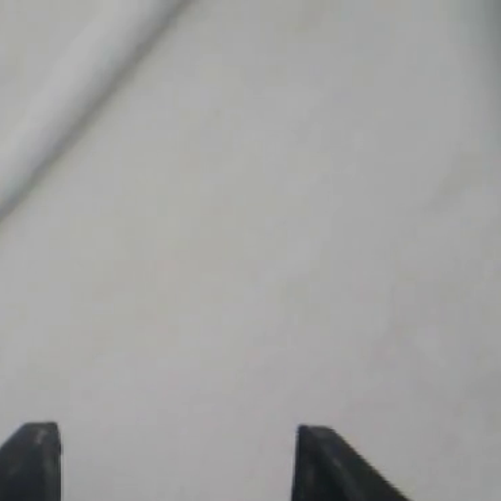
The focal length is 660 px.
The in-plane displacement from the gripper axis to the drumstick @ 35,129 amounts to 4.4cm left and 4.8cm up.
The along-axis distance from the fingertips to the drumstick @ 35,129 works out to 10.5cm.
